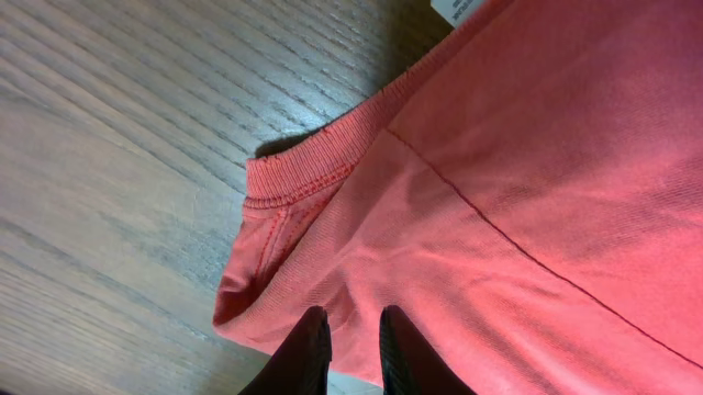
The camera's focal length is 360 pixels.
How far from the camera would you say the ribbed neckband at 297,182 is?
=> about 12cm
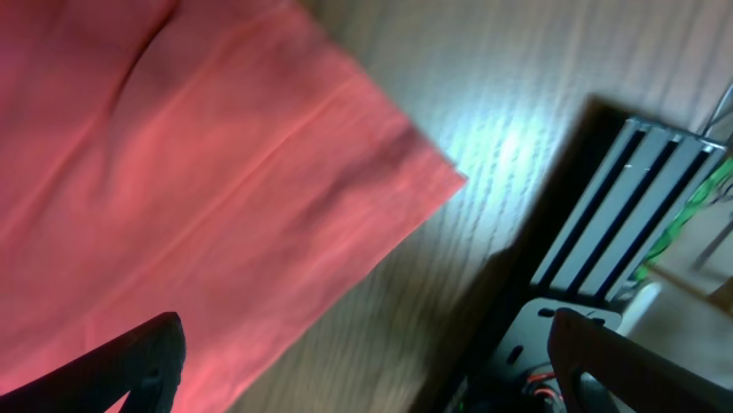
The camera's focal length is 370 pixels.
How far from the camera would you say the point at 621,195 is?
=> about 19cm
